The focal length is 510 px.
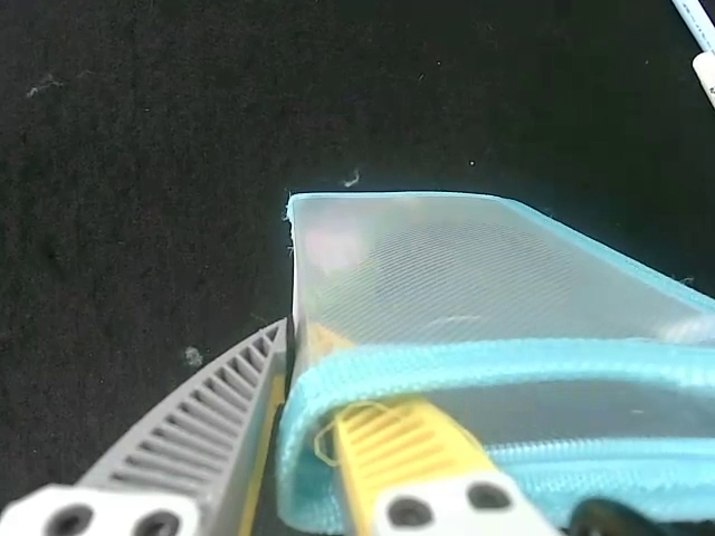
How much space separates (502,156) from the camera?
29.0 centimetres

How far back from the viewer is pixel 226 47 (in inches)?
11.22

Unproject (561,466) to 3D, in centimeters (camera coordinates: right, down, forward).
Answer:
(4.6, 4.3, 10.8)

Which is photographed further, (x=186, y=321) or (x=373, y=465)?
(x=186, y=321)

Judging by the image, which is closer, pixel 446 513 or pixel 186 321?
pixel 446 513

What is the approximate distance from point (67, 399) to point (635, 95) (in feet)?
1.156

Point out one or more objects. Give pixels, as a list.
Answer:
- pouch (447,269)

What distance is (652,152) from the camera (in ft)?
0.955

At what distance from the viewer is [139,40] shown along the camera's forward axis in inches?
11.15

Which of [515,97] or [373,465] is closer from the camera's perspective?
[373,465]

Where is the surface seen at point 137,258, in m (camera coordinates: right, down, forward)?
(-0.109, -0.001, 0.268)

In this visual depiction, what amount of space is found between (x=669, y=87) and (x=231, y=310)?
0.918 ft

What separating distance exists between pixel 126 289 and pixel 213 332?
51 mm

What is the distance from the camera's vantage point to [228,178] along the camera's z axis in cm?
27.5

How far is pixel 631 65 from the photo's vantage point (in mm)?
297

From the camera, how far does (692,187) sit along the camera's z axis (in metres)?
0.289

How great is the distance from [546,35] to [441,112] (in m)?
0.078

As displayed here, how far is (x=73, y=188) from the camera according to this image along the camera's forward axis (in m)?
0.272
